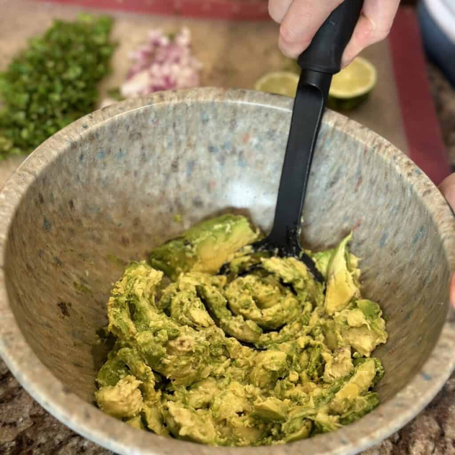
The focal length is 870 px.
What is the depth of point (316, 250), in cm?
56.1
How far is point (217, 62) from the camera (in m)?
0.76
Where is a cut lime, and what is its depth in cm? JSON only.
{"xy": [352, 85], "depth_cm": 71.3}
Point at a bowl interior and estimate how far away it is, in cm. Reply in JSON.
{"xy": [202, 183], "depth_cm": 56.5}
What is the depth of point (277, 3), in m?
0.51
